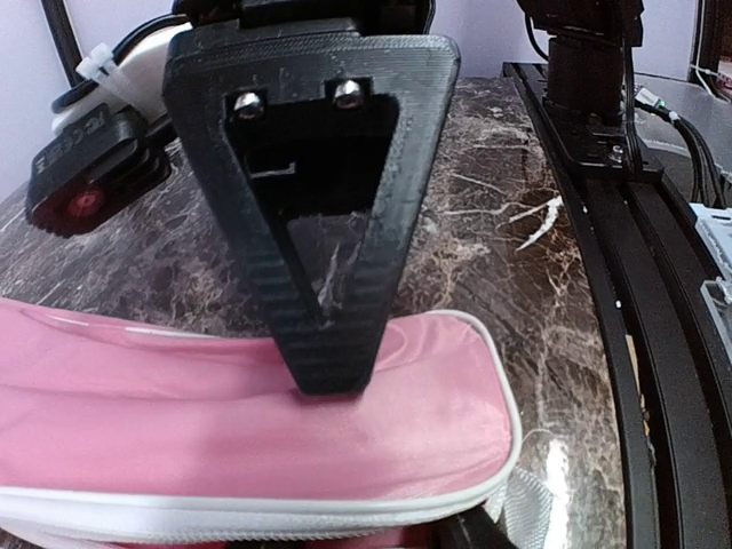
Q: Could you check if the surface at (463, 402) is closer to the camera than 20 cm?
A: Yes
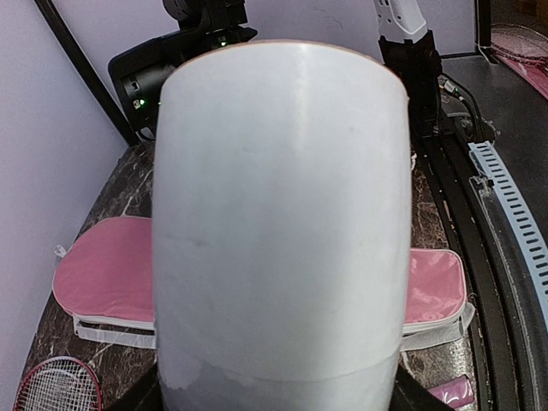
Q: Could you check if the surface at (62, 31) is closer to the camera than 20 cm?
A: No
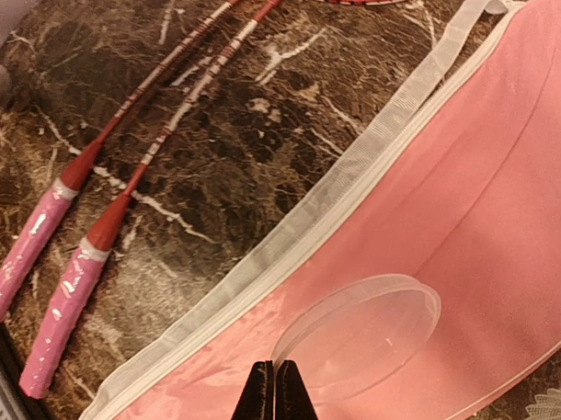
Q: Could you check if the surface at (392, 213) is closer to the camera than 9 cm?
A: No
